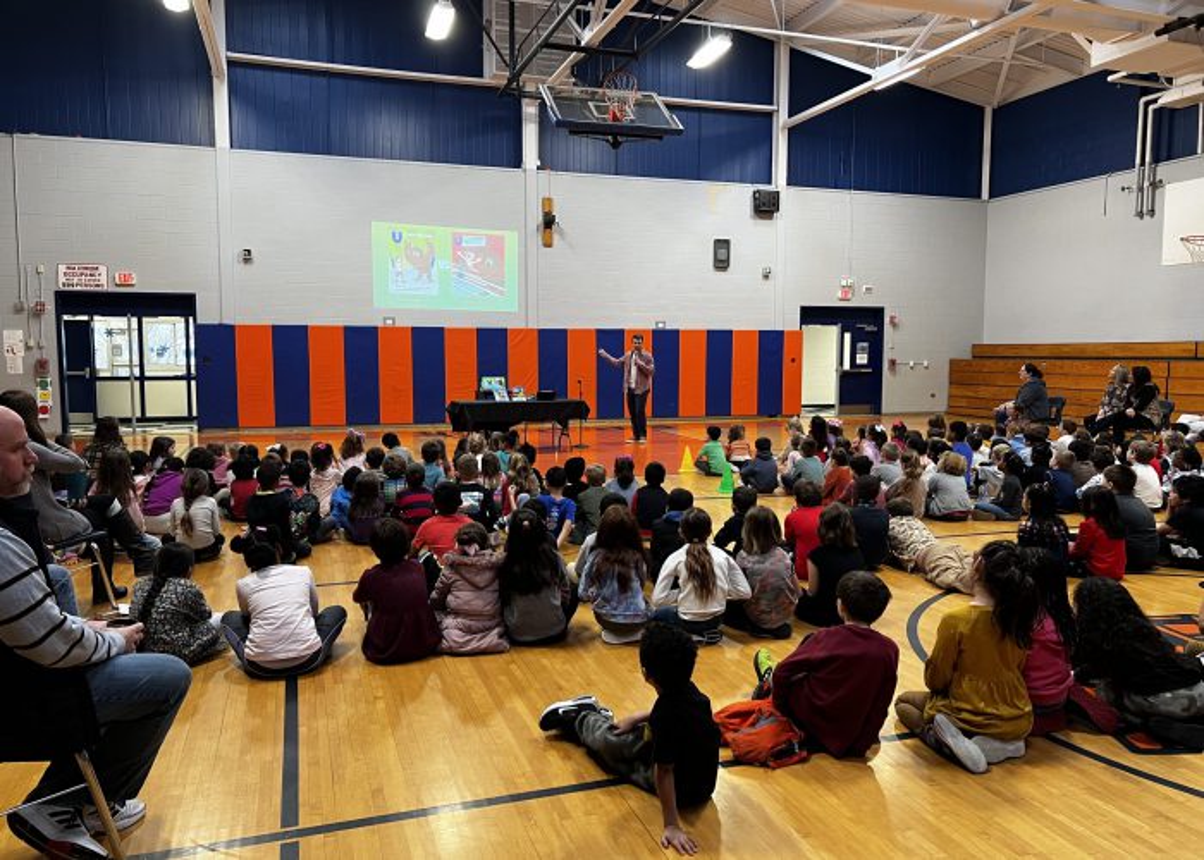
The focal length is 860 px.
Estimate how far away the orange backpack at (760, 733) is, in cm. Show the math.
Endpoints: (720, 733), (803, 734)
Real size: about 35.0 cm
Apparent size = sqrt((803 - 720)^2 + (734 - 733)^2) = 83 px
Depth = focal length * real size / apparent size = 860 * 35.0 / 83 = 362.7 cm
